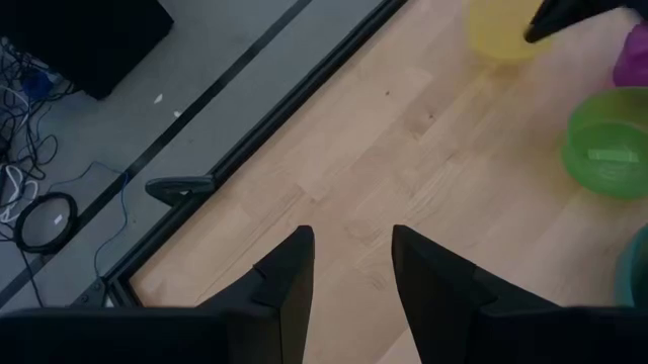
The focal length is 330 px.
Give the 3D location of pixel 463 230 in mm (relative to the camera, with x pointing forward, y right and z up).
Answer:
(365, 153, -50)

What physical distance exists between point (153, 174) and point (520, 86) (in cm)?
146.6

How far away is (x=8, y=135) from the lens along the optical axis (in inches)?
70.85

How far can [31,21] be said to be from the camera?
1.39 meters

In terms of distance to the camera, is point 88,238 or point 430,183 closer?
point 430,183

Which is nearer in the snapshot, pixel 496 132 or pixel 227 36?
pixel 496 132

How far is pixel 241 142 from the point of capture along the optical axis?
46.0cm

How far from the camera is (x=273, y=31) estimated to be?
1626 mm

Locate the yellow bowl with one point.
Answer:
(501, 25)

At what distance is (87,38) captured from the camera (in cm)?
156.3

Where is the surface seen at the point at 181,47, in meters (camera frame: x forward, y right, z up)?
(1.745, -0.778, 0.743)

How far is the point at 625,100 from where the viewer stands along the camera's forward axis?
353 mm

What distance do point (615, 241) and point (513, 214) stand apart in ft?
0.31

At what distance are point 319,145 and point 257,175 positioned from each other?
0.10 m

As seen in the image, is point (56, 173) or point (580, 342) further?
point (56, 173)

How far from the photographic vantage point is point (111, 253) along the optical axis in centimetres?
135.1

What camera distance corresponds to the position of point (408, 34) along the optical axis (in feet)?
1.60

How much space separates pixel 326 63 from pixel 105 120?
1646mm
